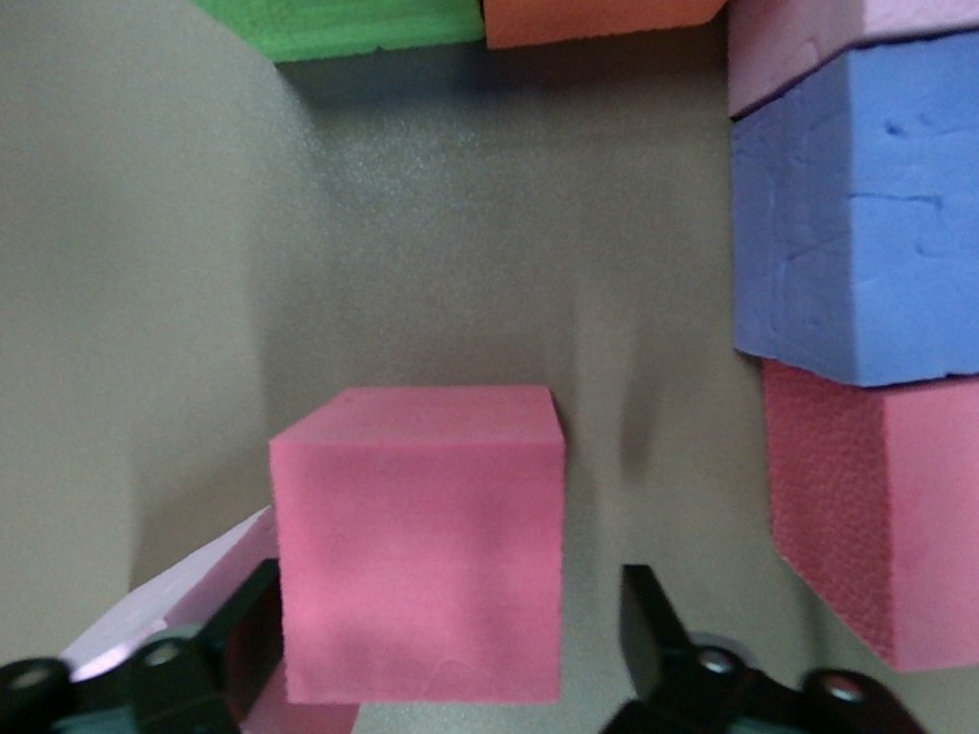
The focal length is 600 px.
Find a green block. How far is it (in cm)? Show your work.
Position in the image: (286, 29)
Endpoints: (234, 31), (484, 31)
Apparent size = 484 - 234 = 250 px
Physical size ≈ 6.0 cm
Depth = focal length × physical size / apparent size = 600 × 6.0 / 250 = 14.4 cm
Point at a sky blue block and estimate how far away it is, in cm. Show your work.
Position in the image: (854, 167)
Endpoints: (855, 49), (855, 383)
Apparent size = 383 - 49 = 334 px
Physical size ≈ 6.0 cm
Depth = focal length × physical size / apparent size = 600 × 6.0 / 334 = 10.8 cm
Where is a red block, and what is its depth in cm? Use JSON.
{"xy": [419, 496], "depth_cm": 11.8}
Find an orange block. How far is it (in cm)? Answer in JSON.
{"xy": [542, 26], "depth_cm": 14.7}
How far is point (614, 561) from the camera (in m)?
0.18
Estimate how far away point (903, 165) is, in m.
0.11
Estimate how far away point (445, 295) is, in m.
0.17
